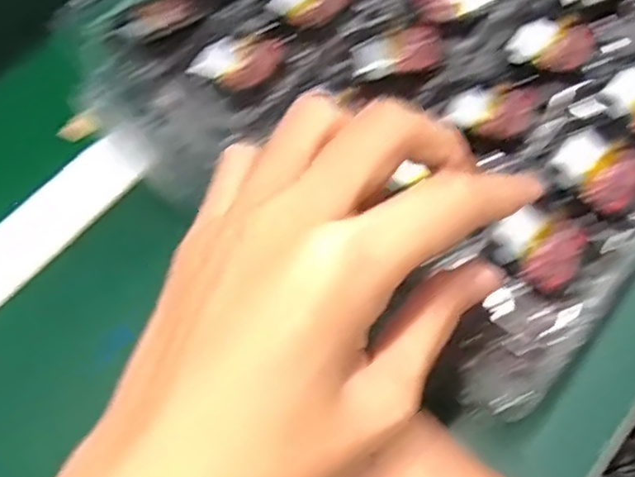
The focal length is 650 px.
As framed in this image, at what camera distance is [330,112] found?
20.8 centimetres

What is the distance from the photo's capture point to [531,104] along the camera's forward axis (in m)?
0.30

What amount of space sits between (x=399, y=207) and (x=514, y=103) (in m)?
0.14

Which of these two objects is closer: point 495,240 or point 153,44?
point 495,240

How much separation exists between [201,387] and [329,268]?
50mm

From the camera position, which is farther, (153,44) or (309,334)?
(153,44)

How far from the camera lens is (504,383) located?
0.28 meters

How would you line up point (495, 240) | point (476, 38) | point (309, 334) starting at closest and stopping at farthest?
1. point (309, 334)
2. point (495, 240)
3. point (476, 38)

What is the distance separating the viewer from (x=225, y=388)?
176 millimetres

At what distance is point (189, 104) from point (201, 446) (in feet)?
0.67

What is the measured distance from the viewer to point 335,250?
0.562 feet

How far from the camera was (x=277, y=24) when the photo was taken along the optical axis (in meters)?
0.34

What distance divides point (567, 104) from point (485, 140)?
0.04 meters

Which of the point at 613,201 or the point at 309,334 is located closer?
the point at 309,334

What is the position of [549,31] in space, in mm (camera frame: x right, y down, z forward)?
(111, -96, 318)

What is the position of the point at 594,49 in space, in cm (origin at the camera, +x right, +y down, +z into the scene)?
(13.1, -8.7, 31.3)

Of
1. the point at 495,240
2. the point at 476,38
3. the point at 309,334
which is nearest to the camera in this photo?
the point at 309,334

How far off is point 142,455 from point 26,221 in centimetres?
23.8

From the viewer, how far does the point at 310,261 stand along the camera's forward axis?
0.567 feet

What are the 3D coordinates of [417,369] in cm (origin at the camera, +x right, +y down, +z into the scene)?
(3.1, 4.0, 19.5)

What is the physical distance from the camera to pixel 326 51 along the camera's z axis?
0.33 m

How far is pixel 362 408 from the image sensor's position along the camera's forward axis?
184 mm
